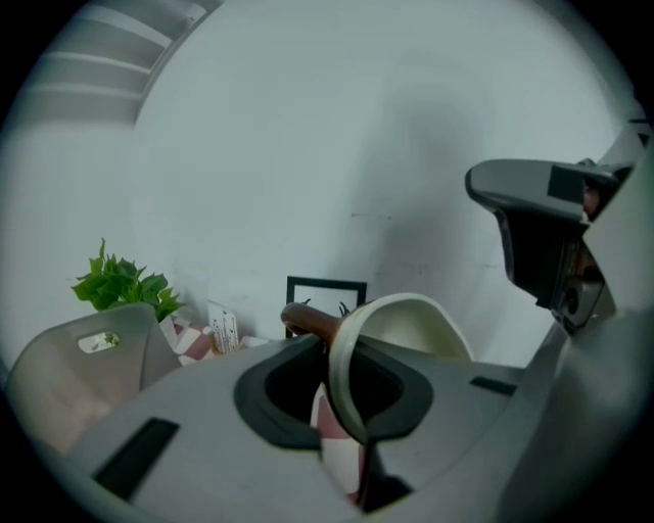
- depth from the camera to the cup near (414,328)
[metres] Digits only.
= 0.113
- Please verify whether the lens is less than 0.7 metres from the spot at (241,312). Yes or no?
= Yes.
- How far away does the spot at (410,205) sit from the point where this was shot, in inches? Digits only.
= 9.0
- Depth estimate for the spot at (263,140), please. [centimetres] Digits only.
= 23.3
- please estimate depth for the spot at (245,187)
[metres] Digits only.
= 0.269
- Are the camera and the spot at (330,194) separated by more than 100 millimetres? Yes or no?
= Yes.
